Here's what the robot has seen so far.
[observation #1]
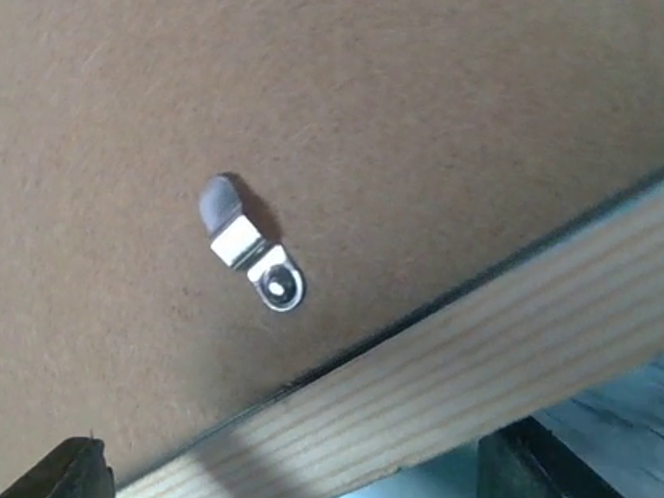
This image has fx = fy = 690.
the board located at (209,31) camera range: 4.4 in
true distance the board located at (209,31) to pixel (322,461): 2.8 in
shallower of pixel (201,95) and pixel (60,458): Pixel (60,458)
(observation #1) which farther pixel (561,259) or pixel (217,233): Pixel (217,233)
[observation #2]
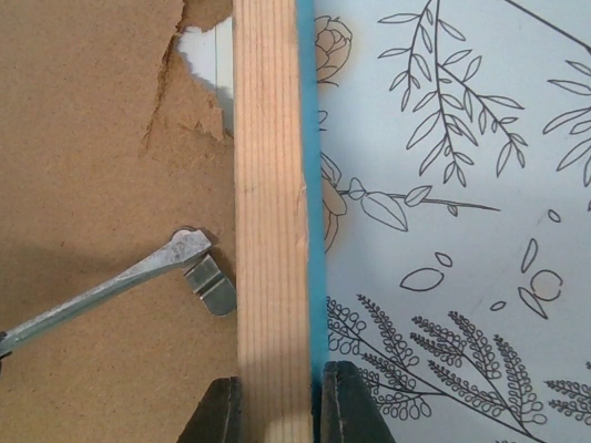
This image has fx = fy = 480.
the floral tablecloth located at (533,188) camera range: 4.0 in
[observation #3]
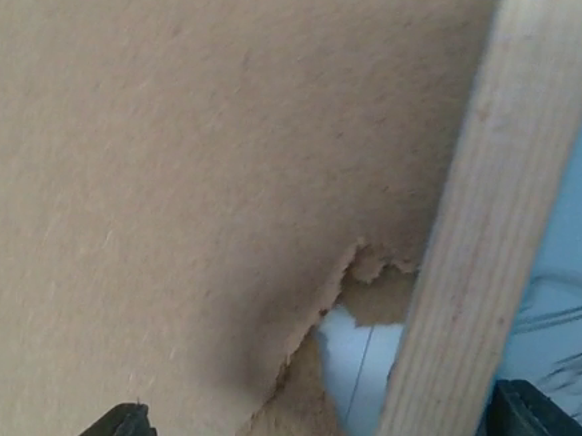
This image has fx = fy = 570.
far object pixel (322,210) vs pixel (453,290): Pixel (322,210)
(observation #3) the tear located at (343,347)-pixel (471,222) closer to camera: Pixel (471,222)
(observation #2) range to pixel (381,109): 4.4 in
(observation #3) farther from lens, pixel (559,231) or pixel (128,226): Pixel (128,226)
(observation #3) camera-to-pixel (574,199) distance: 3.6 in
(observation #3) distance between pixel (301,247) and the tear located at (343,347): 0.8 in
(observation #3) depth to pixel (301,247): 4.3 in
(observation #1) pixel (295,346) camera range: 4.4 in
